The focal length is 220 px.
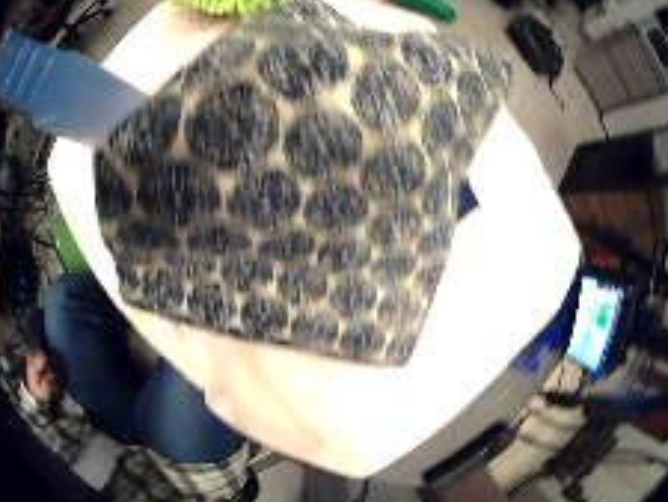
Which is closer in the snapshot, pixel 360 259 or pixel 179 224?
pixel 179 224

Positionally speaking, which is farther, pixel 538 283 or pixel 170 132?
pixel 538 283

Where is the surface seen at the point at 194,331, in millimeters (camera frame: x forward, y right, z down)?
(182, -127, 75)

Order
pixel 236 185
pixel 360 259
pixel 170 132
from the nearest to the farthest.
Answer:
1. pixel 170 132
2. pixel 236 185
3. pixel 360 259

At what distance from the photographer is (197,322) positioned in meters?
0.163

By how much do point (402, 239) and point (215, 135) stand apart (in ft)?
0.416

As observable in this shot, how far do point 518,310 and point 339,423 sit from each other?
230 mm

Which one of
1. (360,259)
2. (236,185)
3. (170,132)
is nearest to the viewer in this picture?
(170,132)

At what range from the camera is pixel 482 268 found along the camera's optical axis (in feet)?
0.615

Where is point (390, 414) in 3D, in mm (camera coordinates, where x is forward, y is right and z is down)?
(215, 59, 184)

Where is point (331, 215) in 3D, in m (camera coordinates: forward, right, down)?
(0.134, -0.002, -0.021)

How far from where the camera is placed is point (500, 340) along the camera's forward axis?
0.667 ft

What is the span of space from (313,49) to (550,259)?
0.996 ft

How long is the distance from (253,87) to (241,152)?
0.028m

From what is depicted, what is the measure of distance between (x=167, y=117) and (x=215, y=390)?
9.54 inches

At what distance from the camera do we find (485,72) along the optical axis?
0.104 m

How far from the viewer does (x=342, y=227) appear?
0.142 m

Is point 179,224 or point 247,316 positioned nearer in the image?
point 179,224

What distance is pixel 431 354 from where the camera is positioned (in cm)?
20.3

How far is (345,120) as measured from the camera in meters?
0.091

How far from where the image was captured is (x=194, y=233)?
11.2 cm

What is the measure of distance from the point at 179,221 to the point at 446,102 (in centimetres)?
16.1

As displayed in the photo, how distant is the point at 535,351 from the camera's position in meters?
0.199
